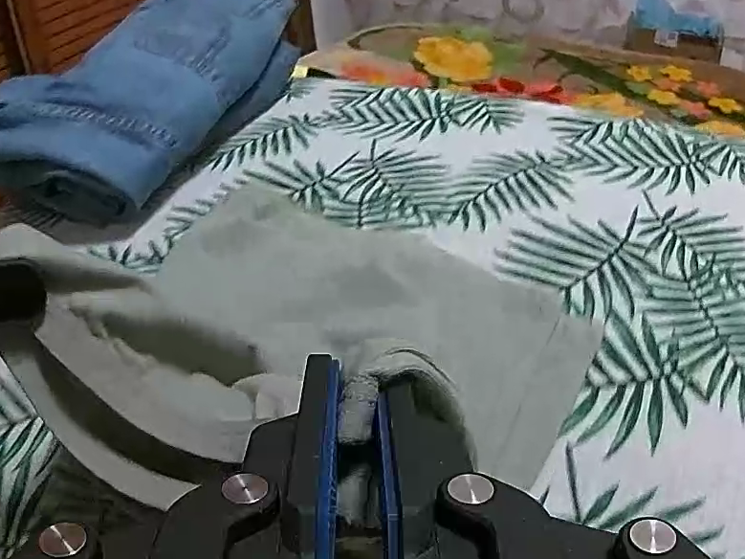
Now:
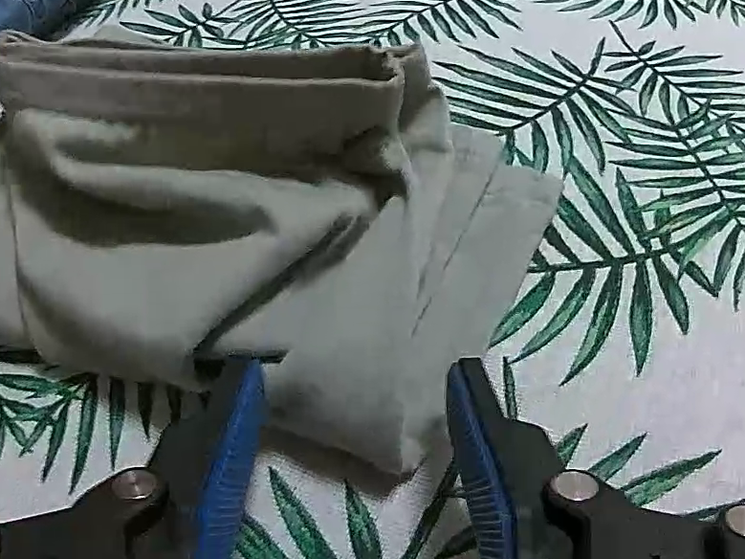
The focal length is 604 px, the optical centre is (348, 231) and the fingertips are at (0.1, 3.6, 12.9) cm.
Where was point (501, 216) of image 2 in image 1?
[563, 351]
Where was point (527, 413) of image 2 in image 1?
[582, 478]
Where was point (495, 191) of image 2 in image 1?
[557, 333]
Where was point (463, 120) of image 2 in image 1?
[534, 279]
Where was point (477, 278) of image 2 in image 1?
[549, 393]
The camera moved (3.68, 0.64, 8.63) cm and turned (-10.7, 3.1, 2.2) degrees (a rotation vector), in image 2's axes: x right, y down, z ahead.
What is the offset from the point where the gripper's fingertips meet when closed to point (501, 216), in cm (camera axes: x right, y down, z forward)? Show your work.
Same point in image 1: (563, 351)
Lens distortion: too large to triangulate
Depth ≈ 18.4 cm
Right of the camera ≈ 4.8 cm
Down from the camera ≈ -0.4 cm
Offset = (right, down, depth) - fingertips = (4.8, -0.4, 18.4) - (0.1, 3.6, 12.9) = (4.7, -4.0, 5.5) cm
Would the fingertips close on that exact spot? no
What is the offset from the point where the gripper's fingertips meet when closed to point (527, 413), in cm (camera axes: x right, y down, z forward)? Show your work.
Same point in image 1: (582, 478)
Lens distortion: too large to triangulate
Depth ≈ 14.6 cm
Right of the camera ≈ 4.6 cm
Down from the camera ≈ 4.7 cm
Offset = (right, down, depth) - fingertips = (4.6, 4.7, 14.6) - (0.1, 3.6, 12.9) = (4.5, 1.1, 1.7) cm
Would the fingertips close on that exact spot? maybe
